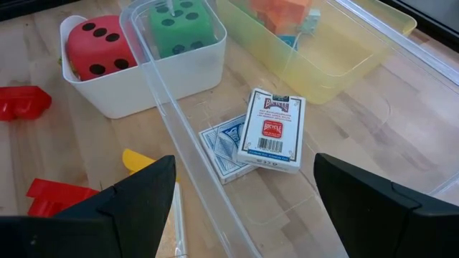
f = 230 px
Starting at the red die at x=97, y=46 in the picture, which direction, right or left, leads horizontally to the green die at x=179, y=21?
Right
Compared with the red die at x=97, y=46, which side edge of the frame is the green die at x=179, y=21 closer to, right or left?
Right
